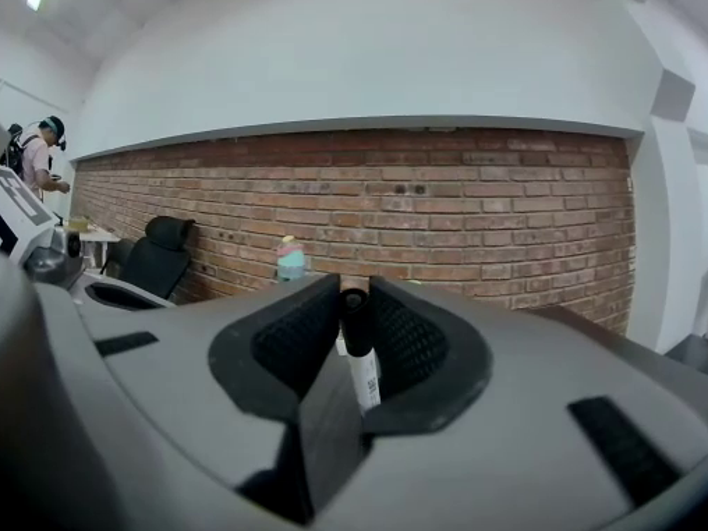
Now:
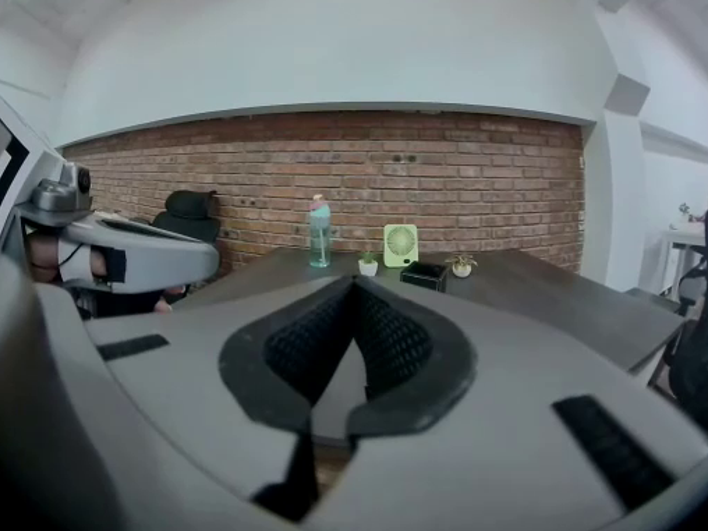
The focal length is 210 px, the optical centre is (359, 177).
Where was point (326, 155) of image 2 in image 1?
[313, 184]
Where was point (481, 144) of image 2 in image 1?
[510, 168]
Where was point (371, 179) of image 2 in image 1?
[367, 215]
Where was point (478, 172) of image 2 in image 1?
[508, 205]
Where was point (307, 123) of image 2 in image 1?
[293, 146]
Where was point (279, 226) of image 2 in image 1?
[257, 267]
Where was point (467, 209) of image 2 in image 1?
[494, 256]
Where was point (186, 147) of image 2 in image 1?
[174, 170]
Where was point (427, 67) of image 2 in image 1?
[434, 72]
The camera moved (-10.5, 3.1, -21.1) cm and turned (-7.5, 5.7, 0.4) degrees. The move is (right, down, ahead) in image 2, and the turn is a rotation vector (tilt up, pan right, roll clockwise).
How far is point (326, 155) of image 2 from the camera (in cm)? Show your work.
Same point in image 1: (313, 184)
Lens distortion: small
With the camera's turn undone = (313, 184) rotated by (7.5, -5.7, -0.4) degrees = (290, 157)
Parallax in x = 290 - 326 = -36 px
Pixels from centre = 290 - 359 = -69 px
Depth = (focal length * move right - pixels from centre * move ahead) / parallax = (210 * (-10.5) - (-69) * (-21.1)) / (-36) = (-2205 - 1455.9) / (-36) = -3660.9 / (-36) = 101.7 cm
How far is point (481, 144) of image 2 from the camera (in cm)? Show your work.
Same point in image 1: (510, 168)
Lens distortion: too large to triangulate
Estimated depth: about 95.2 cm
